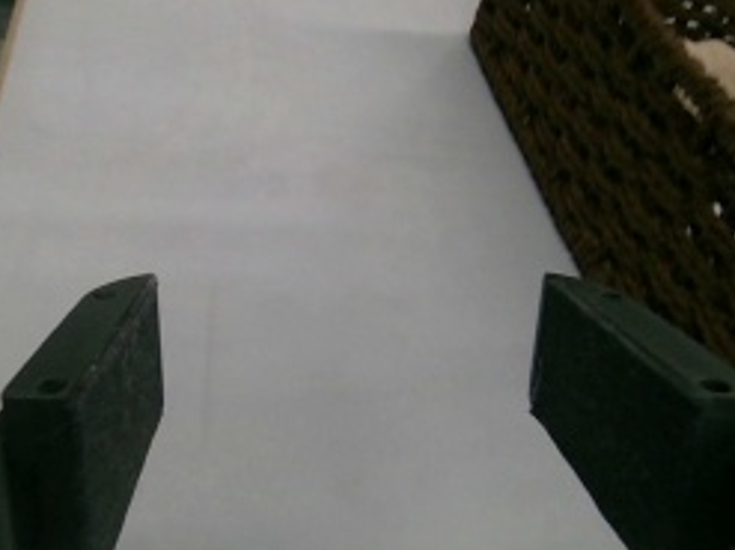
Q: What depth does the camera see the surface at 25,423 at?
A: ~2.5 in
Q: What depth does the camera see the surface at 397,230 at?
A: ~9.2 in
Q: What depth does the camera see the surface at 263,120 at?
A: ~9.9 in
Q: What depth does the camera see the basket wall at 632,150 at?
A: ~8.7 in
